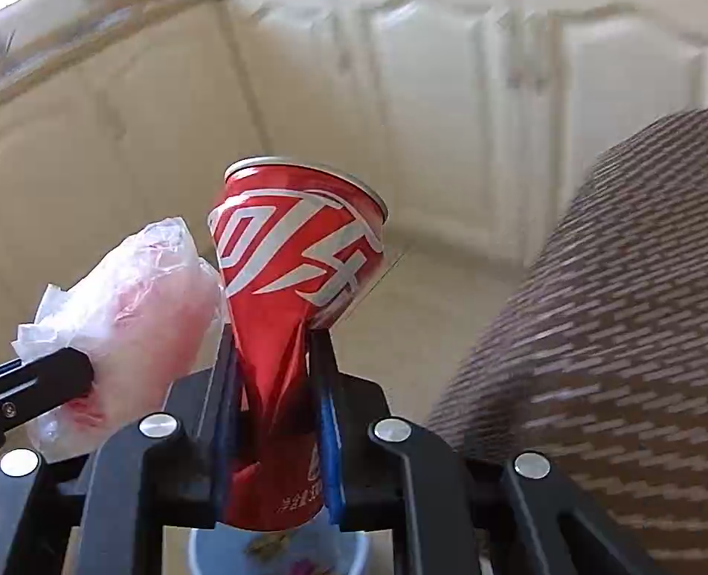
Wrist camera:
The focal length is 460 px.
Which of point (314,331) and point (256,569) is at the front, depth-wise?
Point (314,331).
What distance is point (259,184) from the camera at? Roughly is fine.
Approx. 5 inches.
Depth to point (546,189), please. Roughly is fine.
Approx. 34 inches.
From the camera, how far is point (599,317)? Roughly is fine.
Approx. 7 inches.
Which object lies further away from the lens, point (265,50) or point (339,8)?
Point (265,50).
